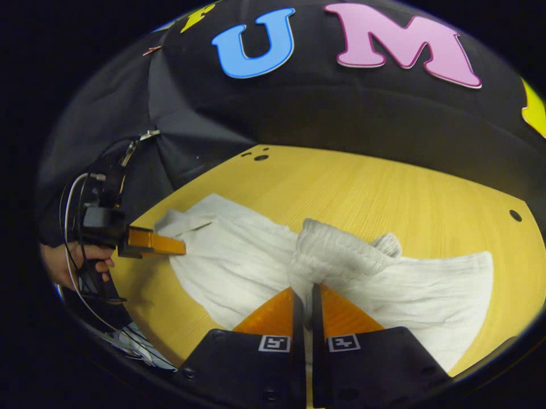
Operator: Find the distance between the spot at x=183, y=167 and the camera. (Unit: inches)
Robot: About 33.3 in.
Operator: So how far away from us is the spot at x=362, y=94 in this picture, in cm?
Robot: About 34.3 cm.
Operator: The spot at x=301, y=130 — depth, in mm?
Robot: About 559 mm.
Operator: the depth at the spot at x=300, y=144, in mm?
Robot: About 611 mm.
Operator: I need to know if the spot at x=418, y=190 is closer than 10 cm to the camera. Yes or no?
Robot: No.
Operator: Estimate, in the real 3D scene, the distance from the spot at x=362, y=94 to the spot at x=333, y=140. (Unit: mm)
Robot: About 203 mm.
